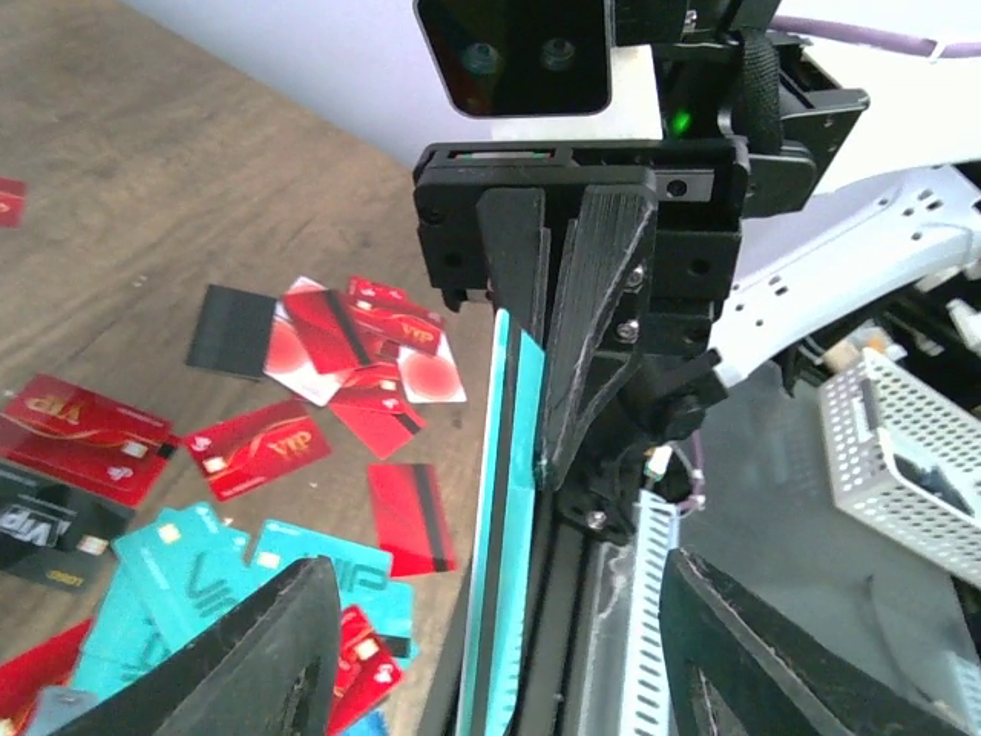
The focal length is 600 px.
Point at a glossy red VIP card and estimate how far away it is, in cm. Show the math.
Position in the image: (253, 448)
Edge pixels: (201, 471), (311, 421)
Size in the image = √((311 - 201)² + (471 - 421)²) = 121 px
Physical size ≈ 8.2 cm
Depth = focal length · physical size / size in the image = 600 · 8.2 / 121 = 40.7 cm
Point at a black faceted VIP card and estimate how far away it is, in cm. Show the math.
Position in the image: (59, 528)
Edge pixels: (34, 582), (68, 485)
Size in the image = √((68 - 34)² + (582 - 485)²) = 103 px
Physical size ≈ 5.5 cm
Depth = focal length · physical size / size in the image = 600 · 5.5 / 103 = 32.0 cm
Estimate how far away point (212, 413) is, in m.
0.411
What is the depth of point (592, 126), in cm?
17.8
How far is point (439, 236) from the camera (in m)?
0.196
